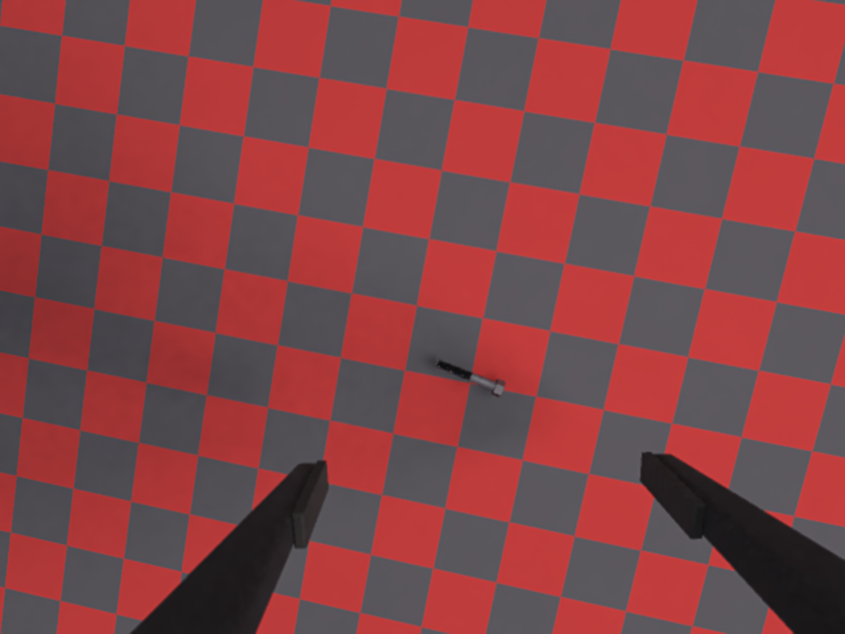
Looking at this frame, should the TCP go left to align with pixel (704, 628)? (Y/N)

N.

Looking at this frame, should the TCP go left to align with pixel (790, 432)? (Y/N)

N.

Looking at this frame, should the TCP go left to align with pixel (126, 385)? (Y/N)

Y.

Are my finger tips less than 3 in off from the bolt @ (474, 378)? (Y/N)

Y.

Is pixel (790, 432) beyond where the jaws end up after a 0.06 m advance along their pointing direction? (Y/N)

N.

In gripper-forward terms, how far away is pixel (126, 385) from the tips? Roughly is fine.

4 cm.

